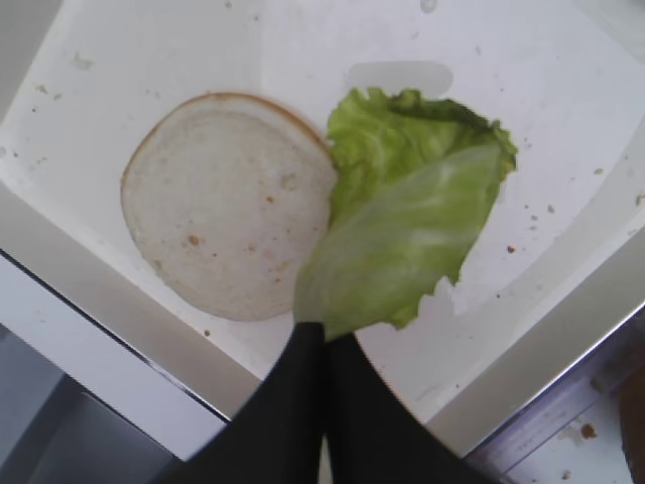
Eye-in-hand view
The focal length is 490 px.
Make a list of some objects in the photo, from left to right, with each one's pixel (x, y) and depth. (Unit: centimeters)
1. white plastic tray: [90, 80]; 20.7 cm
2. round turkey slice: [226, 199]; 19.7 cm

